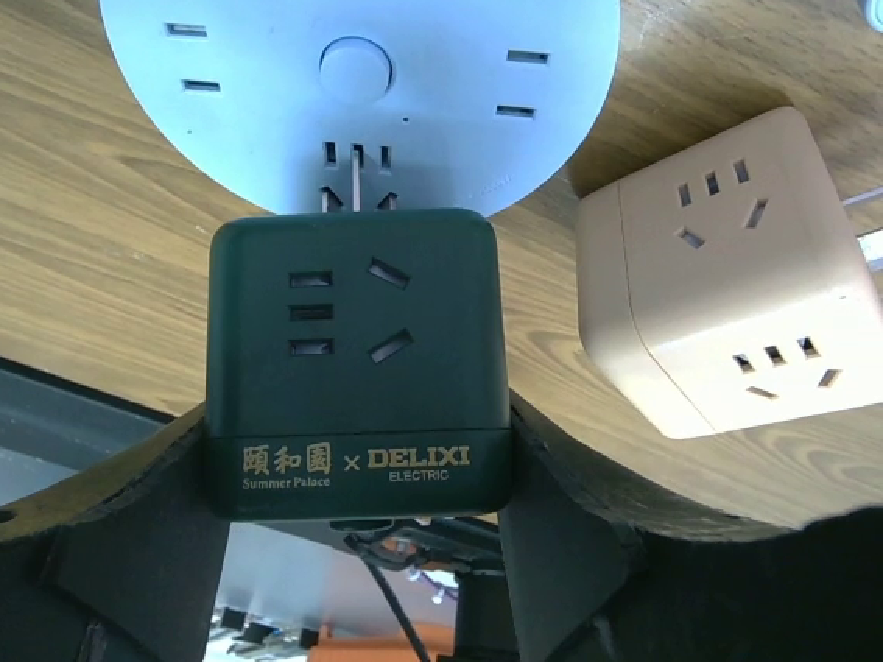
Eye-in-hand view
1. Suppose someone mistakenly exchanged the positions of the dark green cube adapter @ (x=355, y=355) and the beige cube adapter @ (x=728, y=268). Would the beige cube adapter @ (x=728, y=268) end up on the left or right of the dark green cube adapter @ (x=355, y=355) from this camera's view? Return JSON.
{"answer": "left"}
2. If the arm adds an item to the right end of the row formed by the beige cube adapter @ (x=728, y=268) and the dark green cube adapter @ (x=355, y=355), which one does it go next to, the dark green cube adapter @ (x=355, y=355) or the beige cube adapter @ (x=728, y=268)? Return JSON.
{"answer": "the beige cube adapter"}
